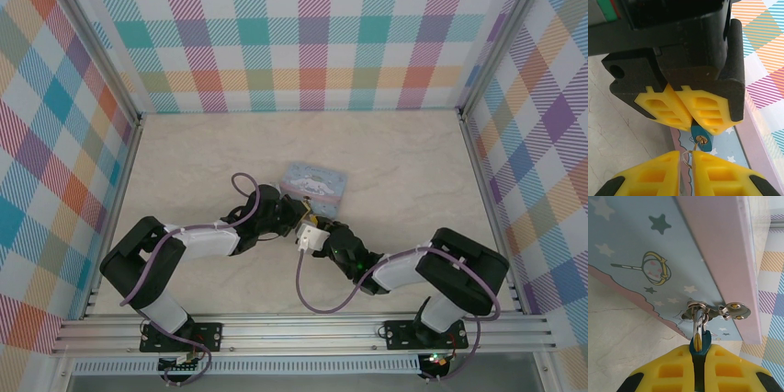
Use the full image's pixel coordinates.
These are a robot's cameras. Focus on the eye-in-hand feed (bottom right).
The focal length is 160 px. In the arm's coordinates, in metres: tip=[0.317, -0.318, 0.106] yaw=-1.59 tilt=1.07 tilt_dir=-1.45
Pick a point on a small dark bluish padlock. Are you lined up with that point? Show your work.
Small dark bluish padlock: at (704, 339)
Going straight down, the gripper lands at: (608, 321)
Error right in the image ≈ -0.003 m
Error up in the image ≈ 0.014 m, after correcting for the viewing angle (in raw pixels, the point is below the landing spot)
Image right, in the arm's axes = (cos(yaw), sin(yaw)) = (cos(-1.59), sin(-1.59)) = (-0.019, -1.000)
Image up, in the arm's axes = (-sin(yaw), cos(yaw)) = (1.000, -0.019)
Move = error right × image right + error up × image up = -0.003 × (-0.019, -1.000) + 0.014 × (1.000, -0.019) = (0.014, 0.003) m
Goal = tip + move = (0.317, -0.318) + (0.014, 0.003) = (0.331, -0.315) m
Length of the move = √(0.014² + 0.003²) = 0.014 m
Lined up (within 0.02 m)? 0.014 < 0.02, so yes
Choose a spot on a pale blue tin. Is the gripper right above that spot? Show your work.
Pale blue tin: at (630, 240)
Going straight down, the gripper lands at: (608, 321)
Error right in the image ≈ -0.024 m, after correcting for the viewing angle (in raw pixels, the point is right of the landing spot)
Error up in the image ≈ 0.064 m
Image right, in the arm's axes = (cos(yaw), sin(yaw)) = (cos(-1.59), sin(-1.59)) = (-0.019, -1.000)
Image up, in the arm's axes = (-sin(yaw), cos(yaw)) = (1.000, -0.019)
Move = error right × image right + error up × image up = -0.024 × (-0.019, -1.000) + 0.064 × (1.000, -0.019) = (0.064, 0.023) m
Goal = tip + move = (0.317, -0.318) + (0.064, 0.023) = (0.381, -0.295) m
Length of the move = √(0.064² + 0.023²) = 0.068 m
Lined up (within 0.02 m)? 0.068 ≥ 0.02, so no
